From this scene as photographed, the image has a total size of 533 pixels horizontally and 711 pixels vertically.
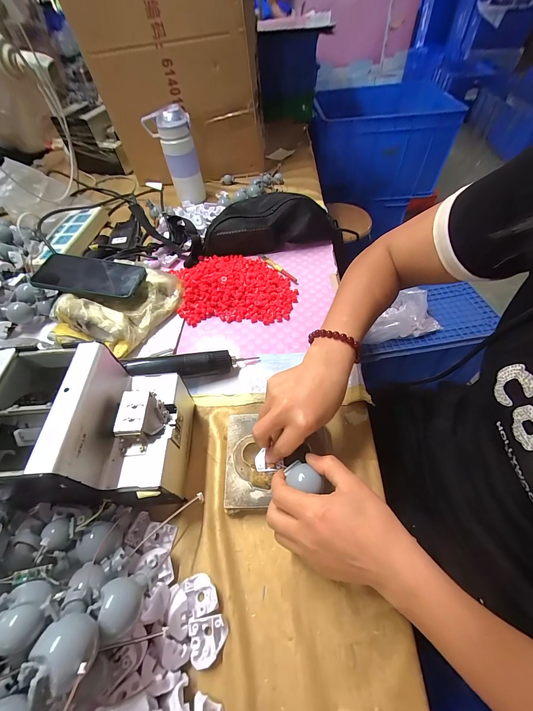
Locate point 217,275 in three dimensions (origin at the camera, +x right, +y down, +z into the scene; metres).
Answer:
(-0.090, -0.146, 0.516)

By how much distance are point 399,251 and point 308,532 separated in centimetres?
31.2

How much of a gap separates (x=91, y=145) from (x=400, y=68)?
222.9cm

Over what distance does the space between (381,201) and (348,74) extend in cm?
89.0

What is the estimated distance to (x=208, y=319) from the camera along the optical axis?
0.490 meters

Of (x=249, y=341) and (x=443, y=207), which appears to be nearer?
(x=443, y=207)

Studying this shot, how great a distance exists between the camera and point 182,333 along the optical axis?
476mm

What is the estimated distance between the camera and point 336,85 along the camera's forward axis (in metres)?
1.735

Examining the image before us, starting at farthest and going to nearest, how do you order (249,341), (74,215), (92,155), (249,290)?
(92,155) > (74,215) > (249,290) > (249,341)

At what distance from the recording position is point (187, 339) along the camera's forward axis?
467 millimetres

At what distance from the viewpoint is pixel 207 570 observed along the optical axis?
0.280m

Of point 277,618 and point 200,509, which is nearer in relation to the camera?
point 277,618

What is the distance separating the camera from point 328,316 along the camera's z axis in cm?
33.5

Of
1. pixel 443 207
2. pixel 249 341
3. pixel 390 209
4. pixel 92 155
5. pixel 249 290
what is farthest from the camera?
pixel 390 209

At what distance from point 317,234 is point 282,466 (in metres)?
0.490

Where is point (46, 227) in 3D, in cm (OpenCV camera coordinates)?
(-55.7, -32.3, 71.2)

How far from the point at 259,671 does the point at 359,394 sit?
0.949 ft

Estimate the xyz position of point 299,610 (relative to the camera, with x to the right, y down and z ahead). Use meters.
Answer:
(0.030, 0.235, 0.259)

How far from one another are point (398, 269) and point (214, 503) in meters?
0.354

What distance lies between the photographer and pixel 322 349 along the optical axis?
0.299 meters

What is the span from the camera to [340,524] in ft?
0.700

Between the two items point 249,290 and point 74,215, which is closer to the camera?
point 249,290

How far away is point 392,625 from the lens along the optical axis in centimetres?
25.1
